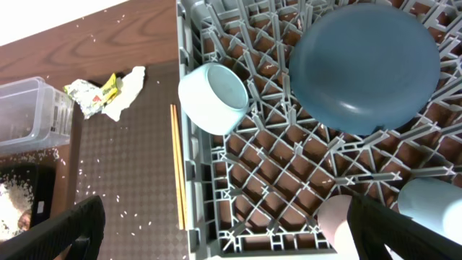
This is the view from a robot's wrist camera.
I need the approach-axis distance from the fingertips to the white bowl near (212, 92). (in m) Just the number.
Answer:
0.249
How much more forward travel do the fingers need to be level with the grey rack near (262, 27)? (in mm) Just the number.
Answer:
416
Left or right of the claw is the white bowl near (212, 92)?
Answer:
left
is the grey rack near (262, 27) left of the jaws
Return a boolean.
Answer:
False
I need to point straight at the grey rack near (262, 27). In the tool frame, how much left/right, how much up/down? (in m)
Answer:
right: 0.061, then up: 0.061
